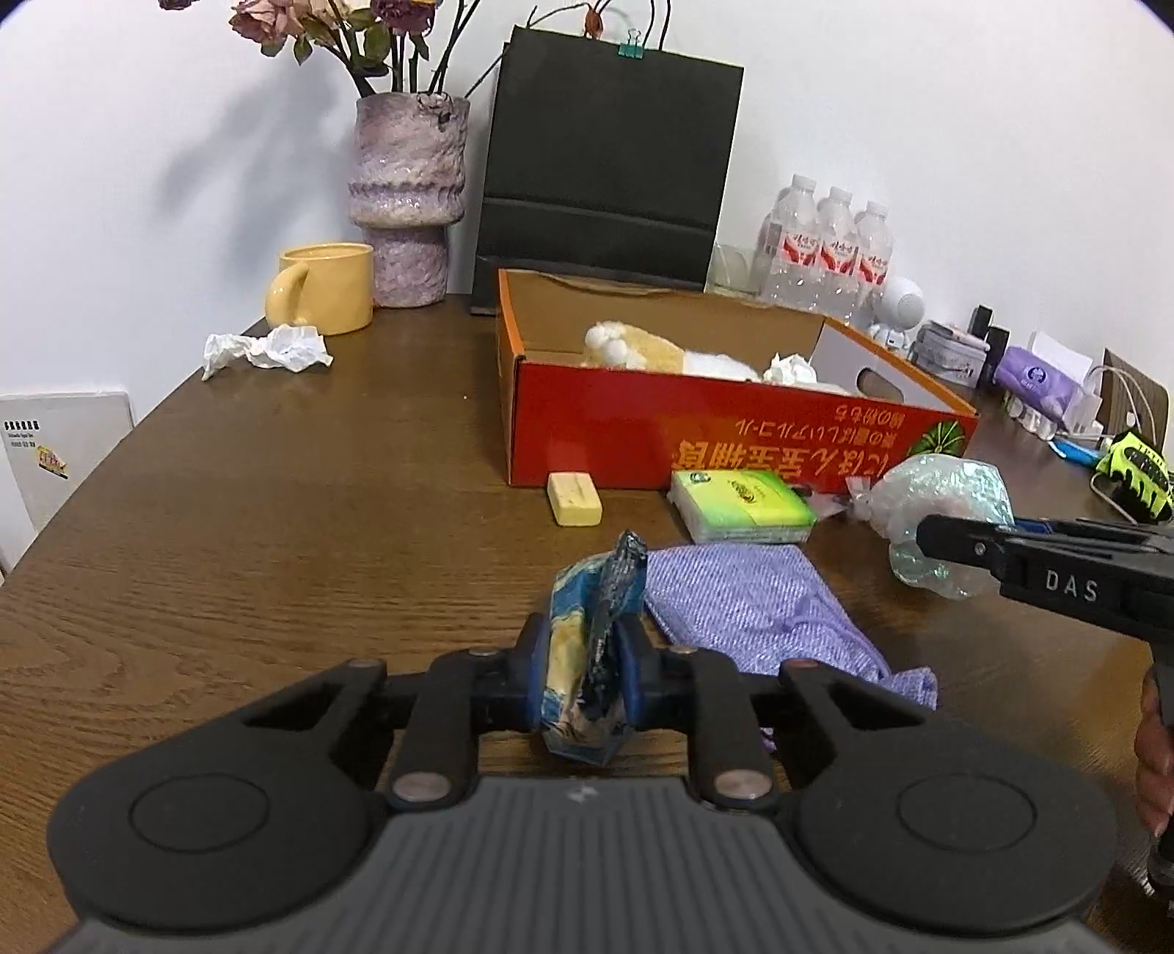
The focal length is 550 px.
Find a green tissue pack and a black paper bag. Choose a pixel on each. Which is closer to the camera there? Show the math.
Green tissue pack: pixel (742, 507), depth ≈ 26.4 cm
Black paper bag: pixel (610, 162), depth ≈ 49.9 cm
Depths: 26.4 < 49.9
Closer: green tissue pack
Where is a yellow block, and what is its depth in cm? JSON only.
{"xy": [574, 497], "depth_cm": 26.6}
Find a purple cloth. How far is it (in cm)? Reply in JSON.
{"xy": [756, 610], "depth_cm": 20.4}
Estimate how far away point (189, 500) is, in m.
0.237
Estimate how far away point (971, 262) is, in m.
0.701
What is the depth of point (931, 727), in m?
0.064
